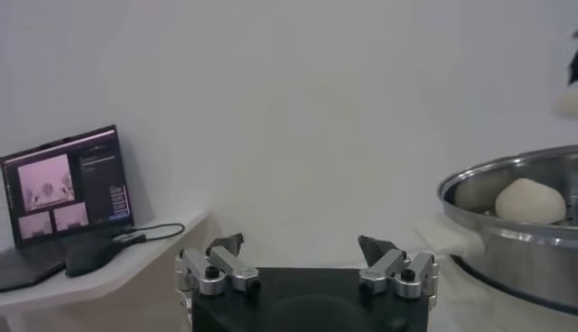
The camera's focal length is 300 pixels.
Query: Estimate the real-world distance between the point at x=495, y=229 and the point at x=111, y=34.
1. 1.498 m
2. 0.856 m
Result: 2
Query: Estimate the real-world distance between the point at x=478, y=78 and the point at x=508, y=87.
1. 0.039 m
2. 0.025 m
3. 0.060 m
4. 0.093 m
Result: 3
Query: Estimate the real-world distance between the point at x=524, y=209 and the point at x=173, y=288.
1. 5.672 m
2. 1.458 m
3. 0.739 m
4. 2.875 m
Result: 3
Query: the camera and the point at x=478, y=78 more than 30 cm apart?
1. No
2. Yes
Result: 2
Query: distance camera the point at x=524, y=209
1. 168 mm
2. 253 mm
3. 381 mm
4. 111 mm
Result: 3
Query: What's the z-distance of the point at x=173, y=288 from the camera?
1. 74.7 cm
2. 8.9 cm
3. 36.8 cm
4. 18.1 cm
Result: 1
